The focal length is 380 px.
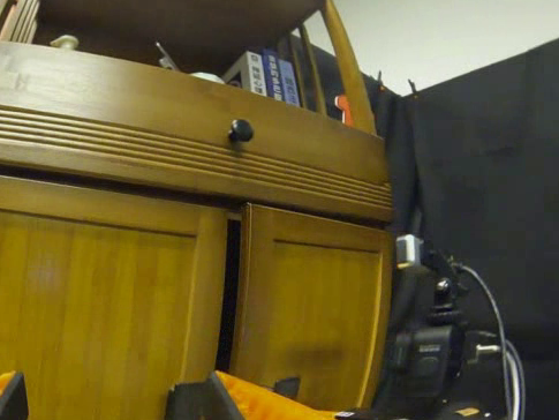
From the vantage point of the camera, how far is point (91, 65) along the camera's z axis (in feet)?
0.966

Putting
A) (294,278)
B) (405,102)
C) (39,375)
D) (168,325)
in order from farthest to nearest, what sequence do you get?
(405,102) > (294,278) > (168,325) > (39,375)

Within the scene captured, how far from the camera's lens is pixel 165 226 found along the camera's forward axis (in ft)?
0.988

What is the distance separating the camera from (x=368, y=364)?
443 millimetres

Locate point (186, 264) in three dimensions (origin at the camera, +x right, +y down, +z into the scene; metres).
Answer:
(-0.079, 0.054, 0.307)

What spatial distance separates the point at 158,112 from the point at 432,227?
1061 millimetres

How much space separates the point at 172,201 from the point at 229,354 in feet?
0.571

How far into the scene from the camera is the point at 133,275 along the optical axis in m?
0.275

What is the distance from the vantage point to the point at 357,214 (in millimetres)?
459

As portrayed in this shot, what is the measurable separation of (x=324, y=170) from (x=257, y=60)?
1.324 feet

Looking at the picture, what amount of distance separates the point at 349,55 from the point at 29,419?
729mm

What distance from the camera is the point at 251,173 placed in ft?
1.205

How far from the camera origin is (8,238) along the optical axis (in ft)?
0.712

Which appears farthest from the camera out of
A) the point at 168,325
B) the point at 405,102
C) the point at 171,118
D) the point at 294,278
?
the point at 405,102

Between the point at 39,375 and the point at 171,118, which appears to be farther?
the point at 171,118

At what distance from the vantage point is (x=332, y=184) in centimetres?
44.3

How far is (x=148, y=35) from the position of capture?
0.725 meters

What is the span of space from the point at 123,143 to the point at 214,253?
0.137 metres

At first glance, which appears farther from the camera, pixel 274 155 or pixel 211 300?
pixel 274 155

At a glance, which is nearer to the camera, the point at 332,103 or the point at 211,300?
the point at 211,300

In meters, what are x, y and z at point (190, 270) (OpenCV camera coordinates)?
(-0.075, 0.060, 0.309)

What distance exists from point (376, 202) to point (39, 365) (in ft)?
1.432

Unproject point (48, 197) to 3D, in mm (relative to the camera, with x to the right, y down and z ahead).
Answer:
(-175, -11, 242)
